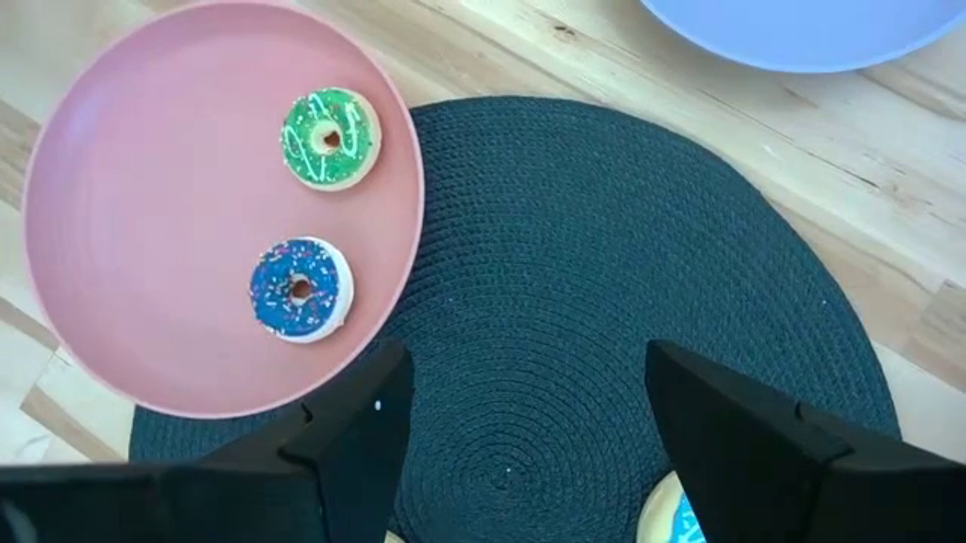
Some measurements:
To withdraw sideways from the small blue donut @ x=302, y=290, should the gripper move to the left or to the right?
A: left
B: right
=> B
Which direction, right or left, takes the gripper farther from the small green donut @ x=331, y=139?
A: left
B: right
=> B
Toward the small blue donut @ x=302, y=290, does the small green donut @ x=331, y=139 need to move up or down in the image?
A: up
B: down
=> B
